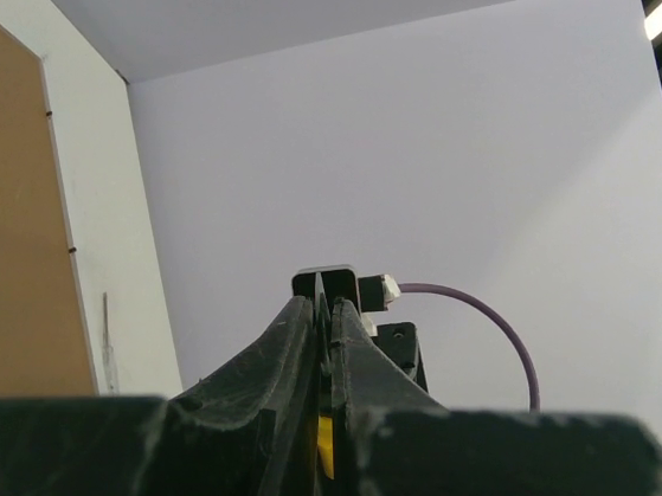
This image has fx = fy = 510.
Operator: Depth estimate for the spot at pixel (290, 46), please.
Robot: About 35.4 inches
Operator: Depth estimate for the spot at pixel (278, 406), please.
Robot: About 2.9 inches
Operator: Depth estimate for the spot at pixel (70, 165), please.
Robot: About 23.0 inches
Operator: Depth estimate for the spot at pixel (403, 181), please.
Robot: About 34.2 inches
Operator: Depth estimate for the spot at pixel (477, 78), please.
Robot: About 35.0 inches
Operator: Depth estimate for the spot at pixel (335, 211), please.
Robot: About 34.0 inches
